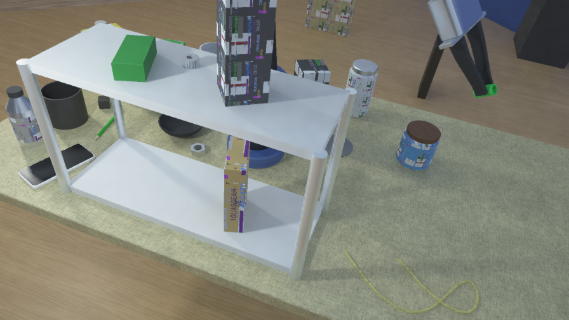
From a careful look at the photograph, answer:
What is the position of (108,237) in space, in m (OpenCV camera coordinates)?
(-0.344, 0.152, 0.805)

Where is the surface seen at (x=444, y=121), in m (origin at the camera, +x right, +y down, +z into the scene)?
(0.474, -0.114, 1.219)

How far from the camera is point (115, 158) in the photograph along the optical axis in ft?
3.06

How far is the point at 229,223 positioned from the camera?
0.79 metres

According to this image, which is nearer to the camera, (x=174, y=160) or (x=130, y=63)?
(x=130, y=63)

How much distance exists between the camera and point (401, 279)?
2.578 ft

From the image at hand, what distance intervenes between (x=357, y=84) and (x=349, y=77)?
32 mm

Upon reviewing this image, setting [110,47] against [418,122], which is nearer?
[110,47]

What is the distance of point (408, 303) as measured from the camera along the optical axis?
29.44 inches

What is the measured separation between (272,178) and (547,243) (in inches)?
24.22

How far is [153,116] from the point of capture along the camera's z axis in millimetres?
1095

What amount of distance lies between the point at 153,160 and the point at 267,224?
0.31 metres

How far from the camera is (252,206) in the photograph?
2.835 feet

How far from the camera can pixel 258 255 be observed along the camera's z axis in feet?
2.54

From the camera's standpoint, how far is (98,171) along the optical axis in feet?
2.94

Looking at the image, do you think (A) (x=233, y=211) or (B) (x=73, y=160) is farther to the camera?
(B) (x=73, y=160)

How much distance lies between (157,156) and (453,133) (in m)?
0.81
